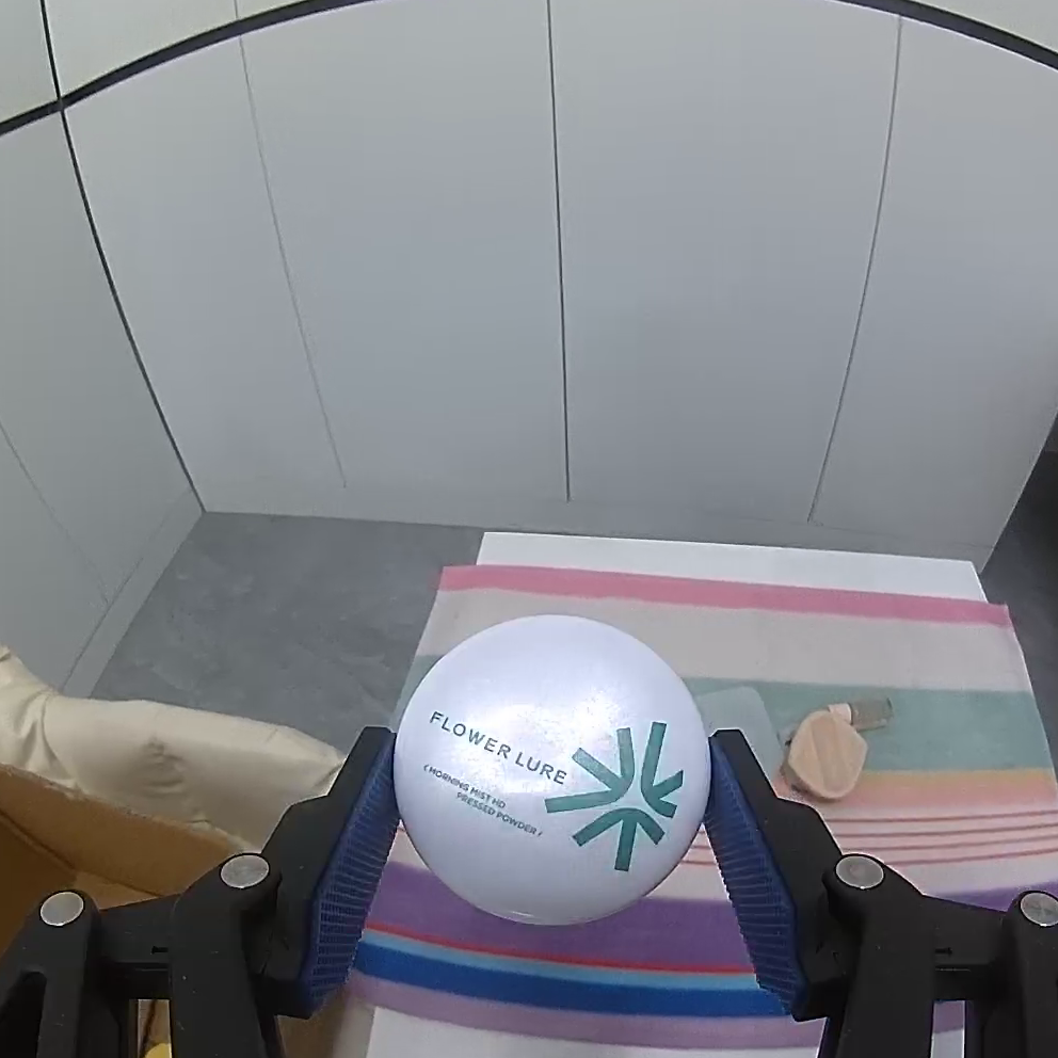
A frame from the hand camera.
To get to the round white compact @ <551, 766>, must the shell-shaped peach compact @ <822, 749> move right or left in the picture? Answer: left
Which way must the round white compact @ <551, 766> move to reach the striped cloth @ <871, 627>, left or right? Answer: right
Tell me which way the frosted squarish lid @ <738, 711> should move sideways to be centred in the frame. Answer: left
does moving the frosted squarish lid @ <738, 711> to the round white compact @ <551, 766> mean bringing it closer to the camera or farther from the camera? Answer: closer
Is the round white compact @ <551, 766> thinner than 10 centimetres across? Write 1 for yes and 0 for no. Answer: 1
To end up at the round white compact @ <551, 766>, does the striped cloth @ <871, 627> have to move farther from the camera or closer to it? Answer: closer
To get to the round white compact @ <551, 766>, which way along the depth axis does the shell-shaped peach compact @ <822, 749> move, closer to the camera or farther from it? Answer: closer
